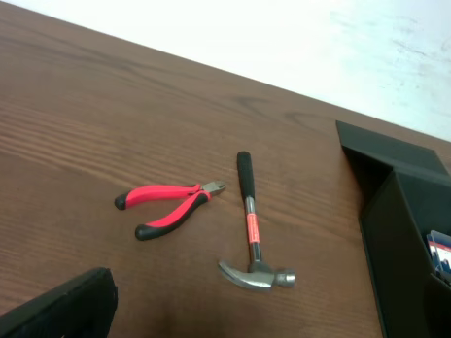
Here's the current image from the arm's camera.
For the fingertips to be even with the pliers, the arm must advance 205 mm.
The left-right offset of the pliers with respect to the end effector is 70 mm left.
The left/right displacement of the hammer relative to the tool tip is 9 mm left.
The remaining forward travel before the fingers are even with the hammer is 128 mm.
